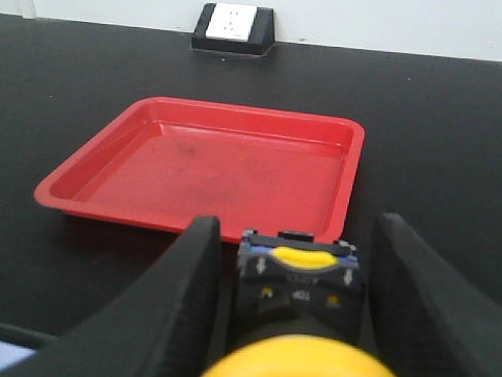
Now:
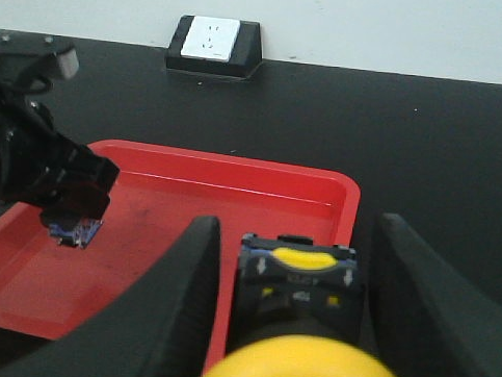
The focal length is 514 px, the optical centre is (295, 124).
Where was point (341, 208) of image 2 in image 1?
[348, 143]
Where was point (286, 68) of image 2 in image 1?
[296, 48]
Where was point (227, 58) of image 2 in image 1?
[246, 39]
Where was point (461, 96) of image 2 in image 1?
[447, 69]
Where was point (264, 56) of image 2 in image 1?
[277, 39]
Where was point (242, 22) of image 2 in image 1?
[259, 8]
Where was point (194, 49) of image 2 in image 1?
[217, 31]
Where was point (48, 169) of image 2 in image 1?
moved
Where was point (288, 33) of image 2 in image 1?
[298, 18]
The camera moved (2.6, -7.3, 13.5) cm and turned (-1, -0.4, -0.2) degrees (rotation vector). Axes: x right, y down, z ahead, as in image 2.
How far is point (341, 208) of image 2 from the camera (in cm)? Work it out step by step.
Same point in image 1: (348, 143)
Lens distortion: small
Corrected for the turn = (348, 143) rotated by (1, 0.4, 0.2) degrees = (352, 134)
Parallax in y = 134 − 208 = -74 px
Pixels from centre = 134 − 124 = 10 px
Depth = (focal length × move down − pixels from centre × move ahead) / parallax = (514 × (-7.3) − 10 × 13.5) / (-74) = (-3752.2 − 135) / (-74) = -3887.2 / (-74) = 52.5 cm
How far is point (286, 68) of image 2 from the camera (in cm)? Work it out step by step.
Same point in image 1: (296, 48)
Lens distortion: small
Corrected for the turn = (296, 48) rotated by (1, 0.4, 0.2) degrees = (300, 39)
Parallax in y = 39 − 68 = -29 px
Pixels from centre = 39 − 124 = -85 px
Depth = (focal length × move down − pixels from centre × move ahead) / parallax = (514 × (-7.3) − (-85) × 13.5) / (-29) = (-3752.2 − (-1147.5)) / (-29) = -2604.7 / (-29) = 89.8 cm
